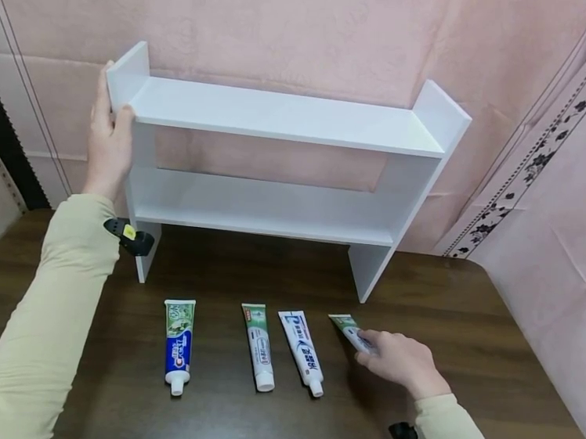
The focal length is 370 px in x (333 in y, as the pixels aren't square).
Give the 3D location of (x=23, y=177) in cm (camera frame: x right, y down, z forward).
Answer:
(-53.1, -9.2, 69.5)

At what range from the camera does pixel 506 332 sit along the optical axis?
71.4 cm

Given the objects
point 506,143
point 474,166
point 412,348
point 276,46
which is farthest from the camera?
point 474,166

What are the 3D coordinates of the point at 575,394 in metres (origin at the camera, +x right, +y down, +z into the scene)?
(0.430, 0.298, 0.592)

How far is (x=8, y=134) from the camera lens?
2.047 ft

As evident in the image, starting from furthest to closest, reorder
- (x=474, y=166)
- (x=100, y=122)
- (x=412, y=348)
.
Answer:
(x=474, y=166) > (x=412, y=348) > (x=100, y=122)

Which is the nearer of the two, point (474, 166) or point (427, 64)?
point (427, 64)

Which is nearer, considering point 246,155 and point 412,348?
point 412,348

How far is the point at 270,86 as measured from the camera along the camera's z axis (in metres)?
0.586

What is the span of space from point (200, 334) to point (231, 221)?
20.8cm

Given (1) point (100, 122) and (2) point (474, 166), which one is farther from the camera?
(2) point (474, 166)

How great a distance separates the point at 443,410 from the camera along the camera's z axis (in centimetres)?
41.4

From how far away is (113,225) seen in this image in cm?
38.5

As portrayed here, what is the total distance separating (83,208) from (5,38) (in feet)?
1.227

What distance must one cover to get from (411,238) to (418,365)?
0.416m

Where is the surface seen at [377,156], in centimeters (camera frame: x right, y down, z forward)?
(14.6, -12.1, 67.3)

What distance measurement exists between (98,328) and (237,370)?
235 mm

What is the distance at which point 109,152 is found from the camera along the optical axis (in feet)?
1.321

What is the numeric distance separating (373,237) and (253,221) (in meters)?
0.196

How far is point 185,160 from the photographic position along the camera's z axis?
2.229 ft

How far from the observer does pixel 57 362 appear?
296mm

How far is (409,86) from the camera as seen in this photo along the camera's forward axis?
0.588 metres

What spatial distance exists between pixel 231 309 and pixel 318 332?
15.4cm
